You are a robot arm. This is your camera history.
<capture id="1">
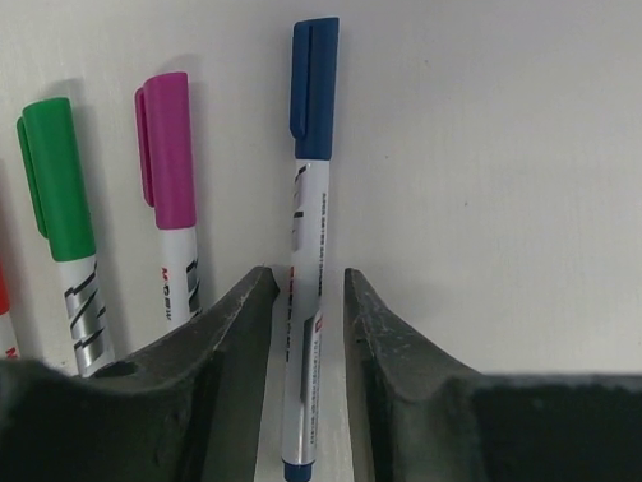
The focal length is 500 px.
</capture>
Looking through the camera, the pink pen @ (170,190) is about 13.8 cm away.
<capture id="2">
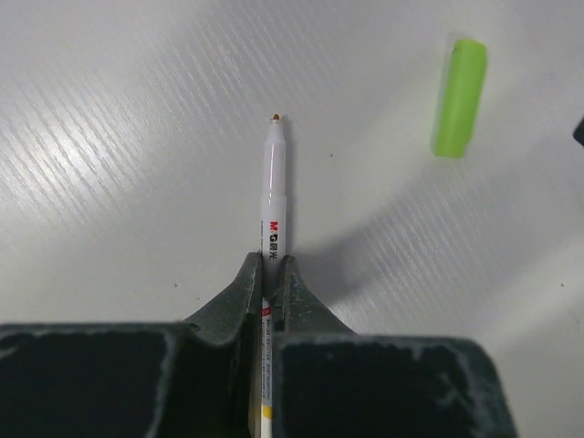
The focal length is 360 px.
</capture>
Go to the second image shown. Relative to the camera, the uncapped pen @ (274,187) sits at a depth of 13.8 cm.
